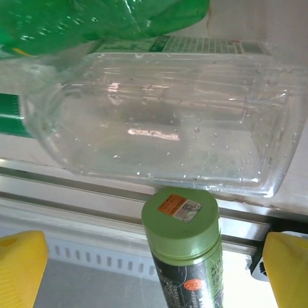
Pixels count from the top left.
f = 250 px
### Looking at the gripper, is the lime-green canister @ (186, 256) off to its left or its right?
Right

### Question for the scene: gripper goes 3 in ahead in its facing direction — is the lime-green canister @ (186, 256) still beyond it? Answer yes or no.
No

